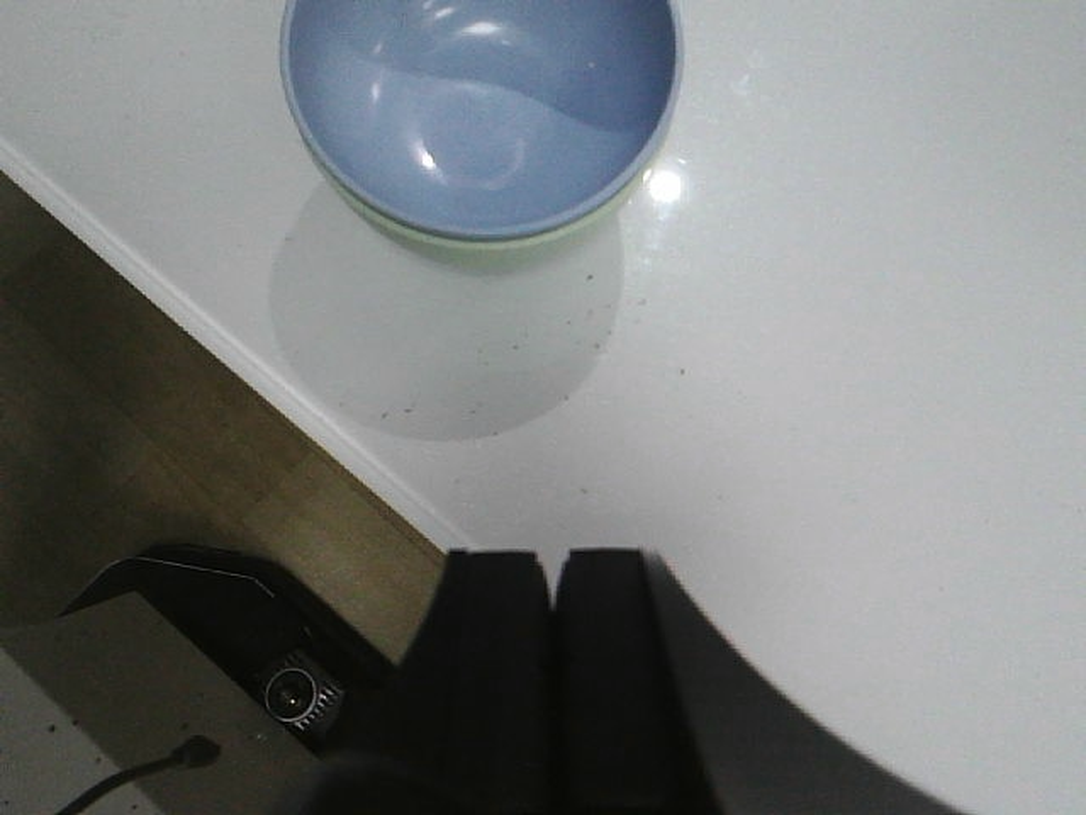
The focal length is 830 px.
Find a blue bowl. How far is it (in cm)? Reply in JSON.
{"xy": [477, 119], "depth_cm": 33.6}
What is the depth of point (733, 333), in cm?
33.1
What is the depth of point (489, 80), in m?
0.339
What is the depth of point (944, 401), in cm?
32.4
